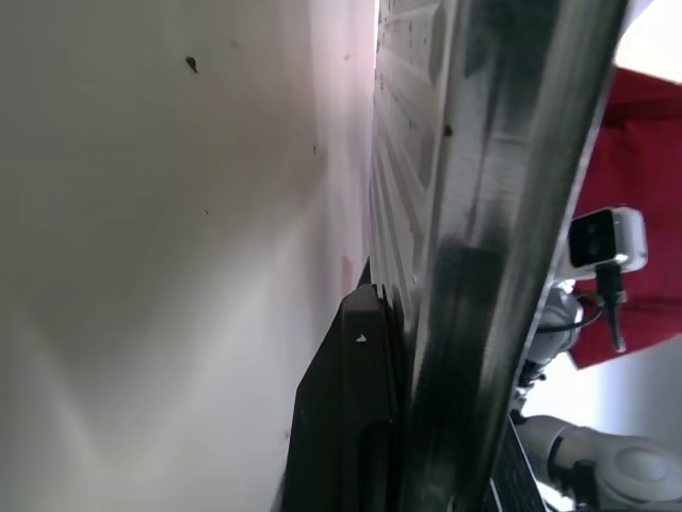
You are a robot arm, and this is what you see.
[request] What's the depth of pixel 268,229 in this frame?
[reply] 0.182m
[request] Please compute the straight-line distance between pixel 208,218 and pixel 296,86.
[reply] 0.113m
[request] the depth at pixel 208,218?
[reply] 0.129m
[request] Tell me how far into the scene pixel 579,445 sits, measured from the camera.
[reply] 0.346m
[request] camera to pixel 296,86 distance pls
[reply] 0.212m
[request] I'm wondering how far pixel 338,398 is from pixel 268,229.
[reply] 0.126m
